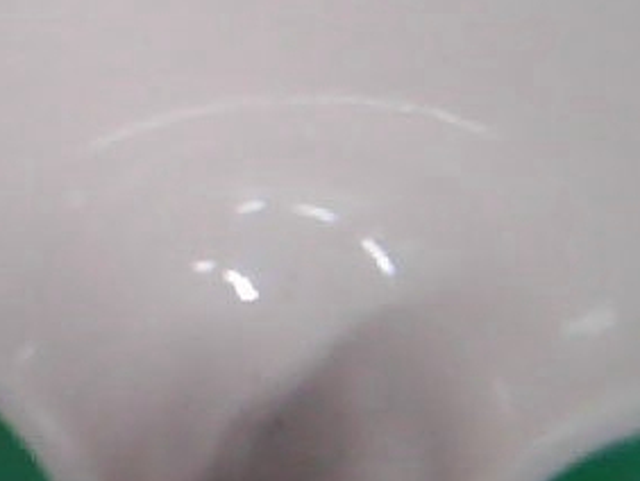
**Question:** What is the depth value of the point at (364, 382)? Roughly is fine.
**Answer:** 11 centimeters.

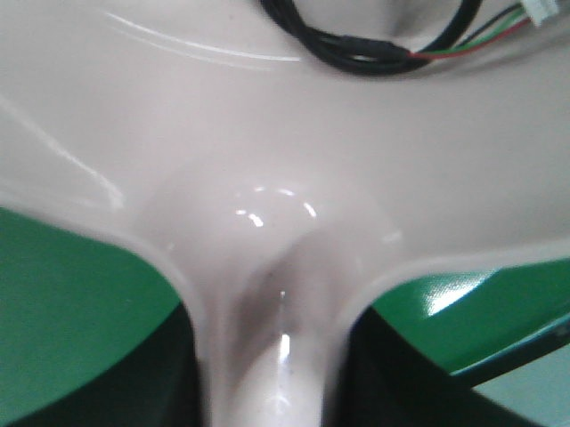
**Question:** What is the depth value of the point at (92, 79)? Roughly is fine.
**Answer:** 12 centimeters.

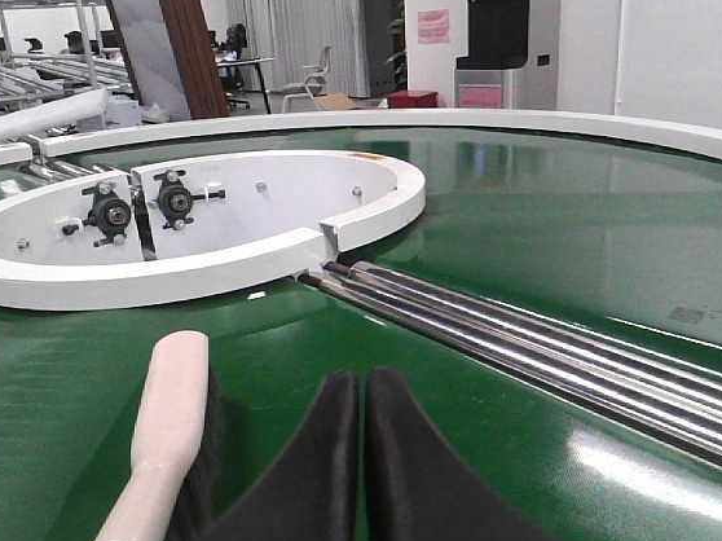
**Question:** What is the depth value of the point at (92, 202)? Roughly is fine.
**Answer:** 102 centimeters.

